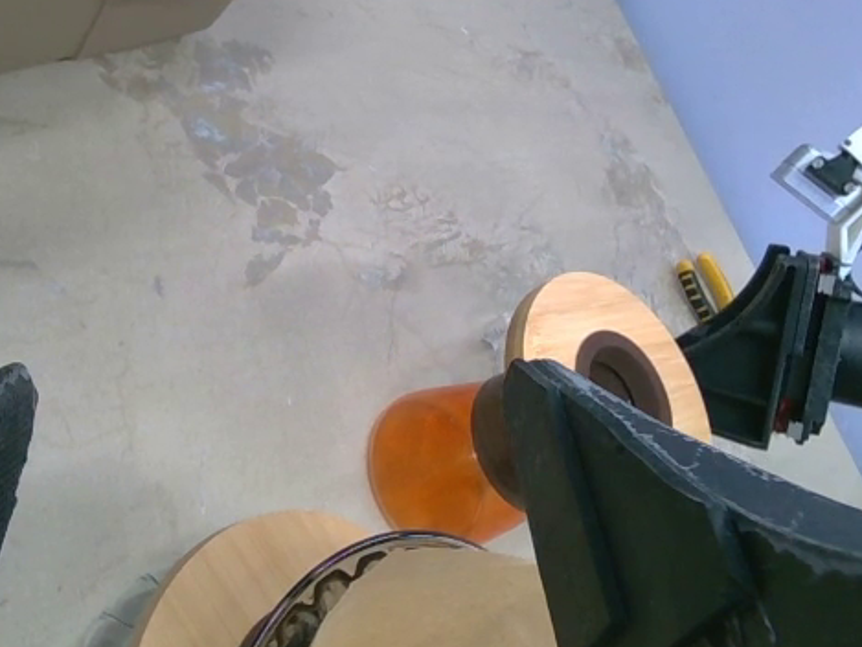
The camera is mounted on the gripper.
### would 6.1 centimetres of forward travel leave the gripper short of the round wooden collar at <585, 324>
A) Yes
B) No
A

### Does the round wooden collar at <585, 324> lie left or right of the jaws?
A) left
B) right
B

